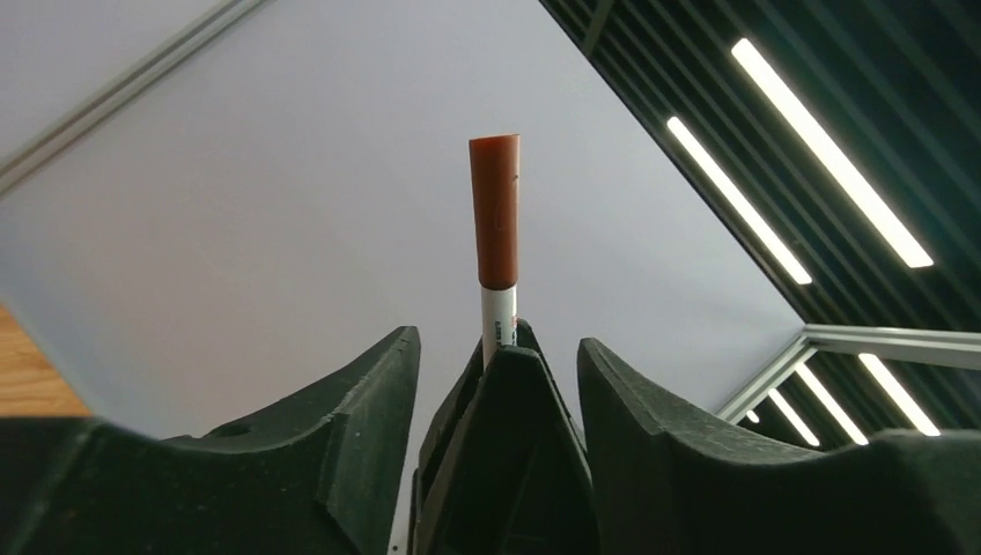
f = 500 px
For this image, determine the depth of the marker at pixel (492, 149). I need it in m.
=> 0.114 metres
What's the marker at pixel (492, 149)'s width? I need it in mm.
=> 10 millimetres
